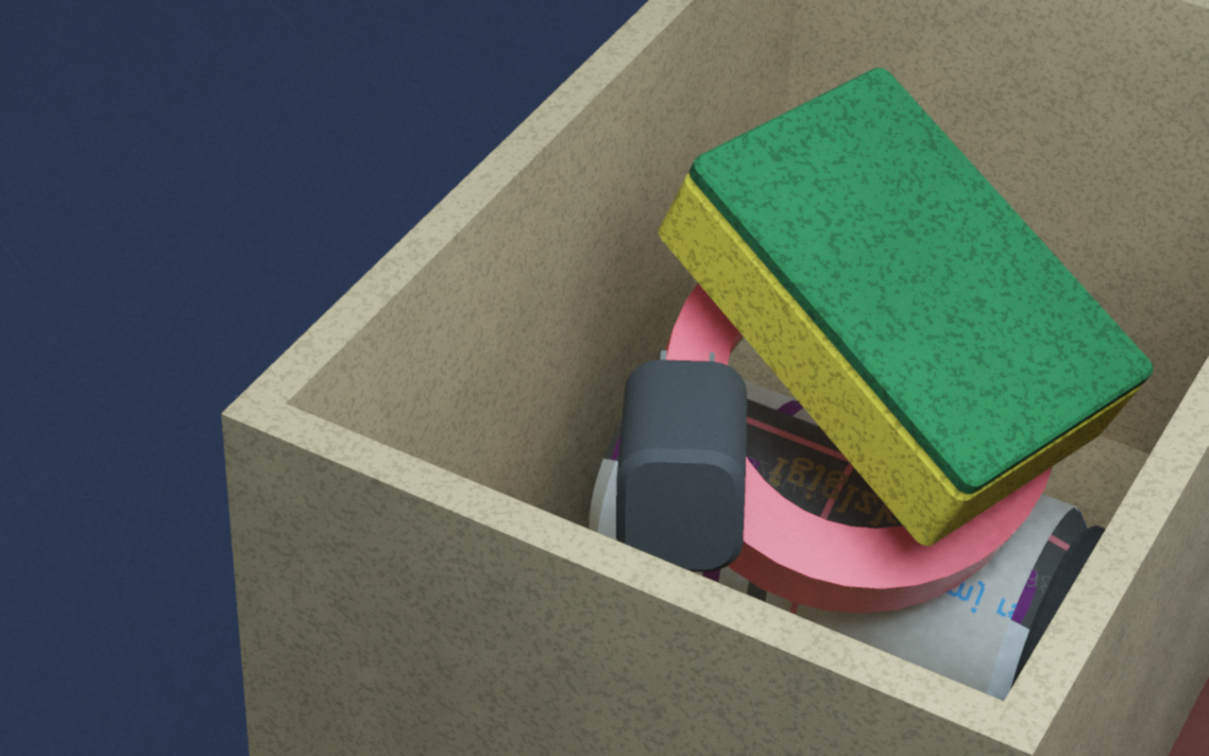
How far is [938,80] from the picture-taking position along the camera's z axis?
79.7 cm

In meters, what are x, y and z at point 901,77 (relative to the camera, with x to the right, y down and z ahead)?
(0.093, -0.094, 0.804)

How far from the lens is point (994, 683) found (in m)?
0.70

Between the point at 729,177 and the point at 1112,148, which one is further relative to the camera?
the point at 1112,148

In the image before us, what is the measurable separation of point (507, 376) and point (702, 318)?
5.6 centimetres

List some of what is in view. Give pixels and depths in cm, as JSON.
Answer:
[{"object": "plug", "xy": [683, 463], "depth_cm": 61.6}]

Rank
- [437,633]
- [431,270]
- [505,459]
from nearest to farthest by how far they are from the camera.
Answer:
[437,633] → [431,270] → [505,459]

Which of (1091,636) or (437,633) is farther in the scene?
(437,633)

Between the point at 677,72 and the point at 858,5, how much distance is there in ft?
0.28

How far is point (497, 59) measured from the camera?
2.26 m

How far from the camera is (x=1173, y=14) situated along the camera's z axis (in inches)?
29.24

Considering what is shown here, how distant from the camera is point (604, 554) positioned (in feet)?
1.83

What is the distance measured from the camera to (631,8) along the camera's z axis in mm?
2329

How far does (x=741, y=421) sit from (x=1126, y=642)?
111mm

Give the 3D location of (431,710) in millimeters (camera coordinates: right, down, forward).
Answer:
(-42, 80, 615)

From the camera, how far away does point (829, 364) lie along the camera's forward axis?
2.128ft

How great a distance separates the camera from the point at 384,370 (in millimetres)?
634

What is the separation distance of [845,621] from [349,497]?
0.19 metres
